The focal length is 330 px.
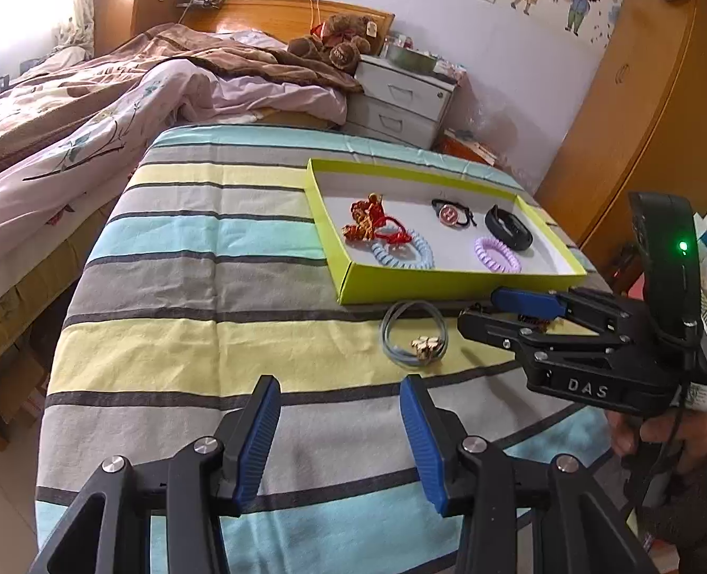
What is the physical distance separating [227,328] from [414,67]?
4.252ft

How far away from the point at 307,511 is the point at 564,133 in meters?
1.885

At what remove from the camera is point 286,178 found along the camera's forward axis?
0.309 m

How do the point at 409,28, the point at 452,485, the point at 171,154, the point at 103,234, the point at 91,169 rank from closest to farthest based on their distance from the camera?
the point at 452,485 < the point at 103,234 < the point at 171,154 < the point at 91,169 < the point at 409,28

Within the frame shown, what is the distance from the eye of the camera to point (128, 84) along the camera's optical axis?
23.86 inches

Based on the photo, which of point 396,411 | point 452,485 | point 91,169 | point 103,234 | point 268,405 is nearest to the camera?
point 452,485

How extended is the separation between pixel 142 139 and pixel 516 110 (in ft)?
5.405

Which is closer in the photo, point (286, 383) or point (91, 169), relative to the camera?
point (286, 383)

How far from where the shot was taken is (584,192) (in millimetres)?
941

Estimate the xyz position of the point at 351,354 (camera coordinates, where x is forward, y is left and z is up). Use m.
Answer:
(0.183, 0.001, -0.039)

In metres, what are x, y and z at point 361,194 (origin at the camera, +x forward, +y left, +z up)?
(0.318, -0.009, 0.093)

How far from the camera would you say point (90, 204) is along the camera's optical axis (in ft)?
1.371

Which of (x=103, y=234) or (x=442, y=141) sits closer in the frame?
(x=103, y=234)

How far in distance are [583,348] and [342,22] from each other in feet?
5.242

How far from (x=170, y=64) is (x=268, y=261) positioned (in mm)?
644

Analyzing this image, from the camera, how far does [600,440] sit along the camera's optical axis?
178 mm

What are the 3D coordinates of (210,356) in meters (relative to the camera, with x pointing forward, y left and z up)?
(0.155, 0.075, -0.036)

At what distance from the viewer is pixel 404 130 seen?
1.221 m

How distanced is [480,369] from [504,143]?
1.674m

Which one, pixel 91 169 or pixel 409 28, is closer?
pixel 91 169

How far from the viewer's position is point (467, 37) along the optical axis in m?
1.212

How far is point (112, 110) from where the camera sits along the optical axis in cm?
40.8

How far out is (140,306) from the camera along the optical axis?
15.8 centimetres
